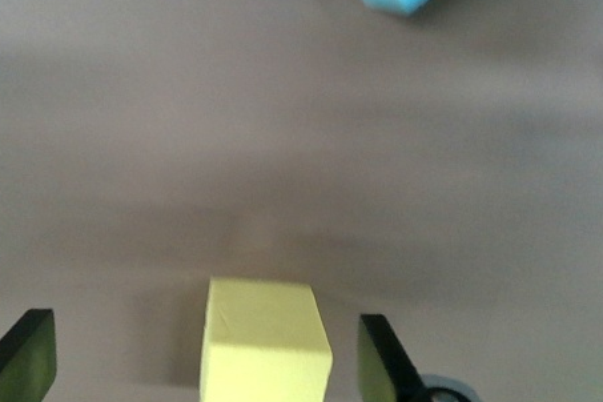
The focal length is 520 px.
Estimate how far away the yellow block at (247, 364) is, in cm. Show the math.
Actual size ≈ 6.2 cm
Edges: (201, 361), (330, 371)
Size in pixels = √((330 - 201)² + (371 - 361)²) = 129 px
Distance from the camera = focal length · actual size / size in pixels = 520 · 6.2 / 129 = 25.0 cm
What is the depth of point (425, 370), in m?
0.320
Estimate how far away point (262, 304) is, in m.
0.275
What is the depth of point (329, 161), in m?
0.276
